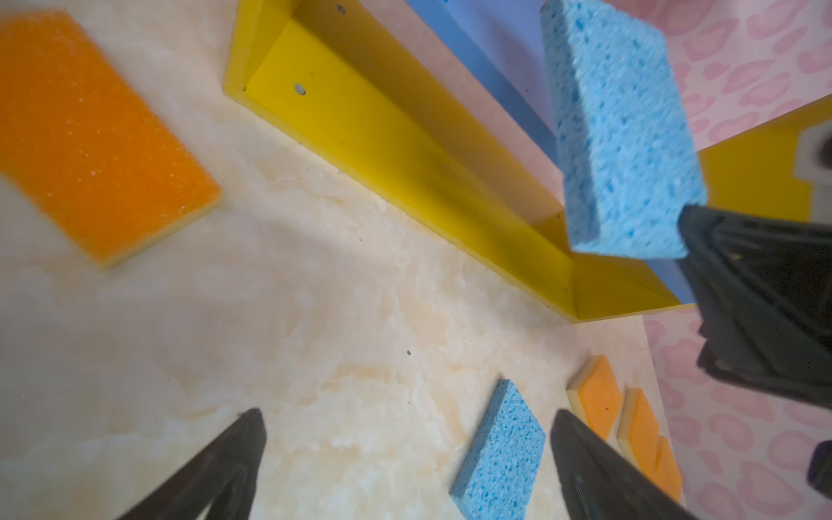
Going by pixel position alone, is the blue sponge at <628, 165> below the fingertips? no
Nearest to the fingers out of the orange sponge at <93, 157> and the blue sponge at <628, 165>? blue sponge
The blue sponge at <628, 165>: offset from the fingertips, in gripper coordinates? 9.6 cm right; 6.6 cm up; 6.3 cm forward
